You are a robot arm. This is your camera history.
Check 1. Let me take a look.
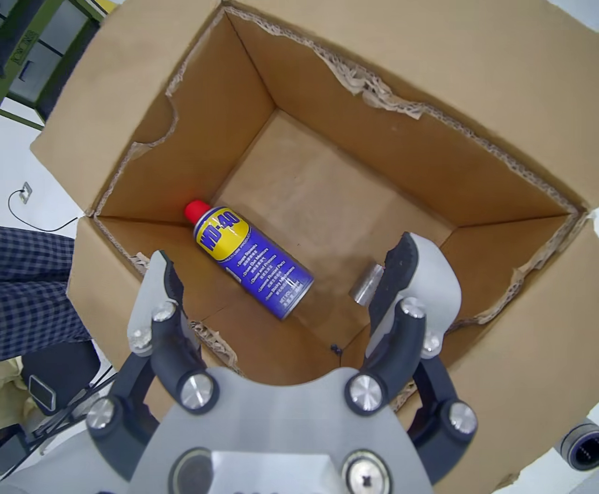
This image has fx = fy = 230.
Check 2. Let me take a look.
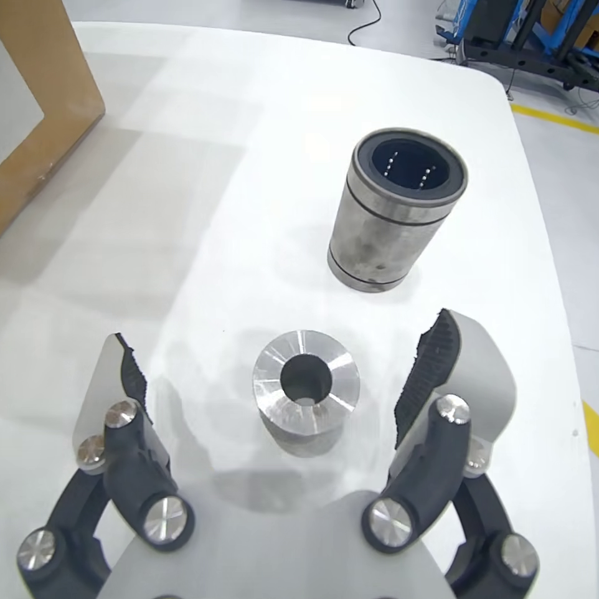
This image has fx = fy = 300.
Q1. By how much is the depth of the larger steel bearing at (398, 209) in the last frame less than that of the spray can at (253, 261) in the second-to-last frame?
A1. 13.7cm

